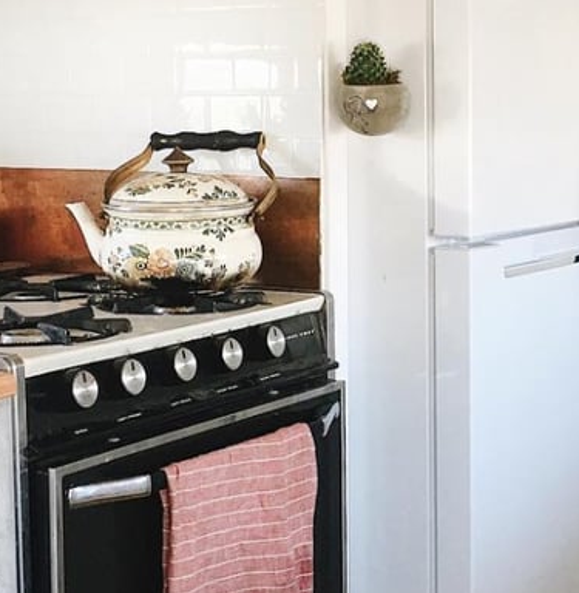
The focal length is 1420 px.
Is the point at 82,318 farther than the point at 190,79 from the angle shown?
No

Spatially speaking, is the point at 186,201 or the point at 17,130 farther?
the point at 17,130

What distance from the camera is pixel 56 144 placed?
2.41 meters

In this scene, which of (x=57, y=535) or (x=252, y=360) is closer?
(x=57, y=535)

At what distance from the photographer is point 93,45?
2.34 m

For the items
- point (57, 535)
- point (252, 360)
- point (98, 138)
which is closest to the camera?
point (57, 535)

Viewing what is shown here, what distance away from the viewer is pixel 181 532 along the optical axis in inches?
70.6

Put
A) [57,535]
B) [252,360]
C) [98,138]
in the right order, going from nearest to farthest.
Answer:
[57,535] → [252,360] → [98,138]

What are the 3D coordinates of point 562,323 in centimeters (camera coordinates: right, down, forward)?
(45, 4, 232)

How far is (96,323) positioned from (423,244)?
0.51 m

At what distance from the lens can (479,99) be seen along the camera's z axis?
2.06 m

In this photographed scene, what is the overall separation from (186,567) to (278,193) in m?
0.63

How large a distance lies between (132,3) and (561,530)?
111 cm

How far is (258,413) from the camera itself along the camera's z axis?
1.98 meters

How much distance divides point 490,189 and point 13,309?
711 millimetres

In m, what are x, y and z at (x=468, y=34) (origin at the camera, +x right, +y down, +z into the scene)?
(0.26, -0.38, 2.03)

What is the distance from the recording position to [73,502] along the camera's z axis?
169 cm

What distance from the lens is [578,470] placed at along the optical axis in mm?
2402

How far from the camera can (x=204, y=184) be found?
81.3 inches

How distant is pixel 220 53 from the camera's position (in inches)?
86.9

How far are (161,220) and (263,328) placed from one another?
0.21m

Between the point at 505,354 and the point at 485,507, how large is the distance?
0.76 feet

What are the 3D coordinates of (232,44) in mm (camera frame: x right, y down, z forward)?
(-88, -389, 2193)
